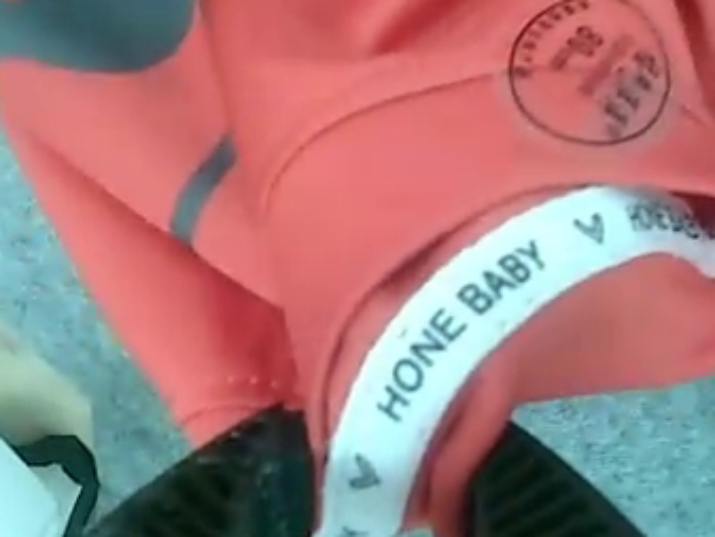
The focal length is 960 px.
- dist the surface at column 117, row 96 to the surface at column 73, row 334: 8.5 centimeters.
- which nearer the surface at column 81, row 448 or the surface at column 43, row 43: The surface at column 43, row 43.
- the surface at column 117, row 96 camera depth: 15.7 centimeters.
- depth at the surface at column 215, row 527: 10.6 centimeters.
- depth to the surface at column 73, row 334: 22.4 centimeters.
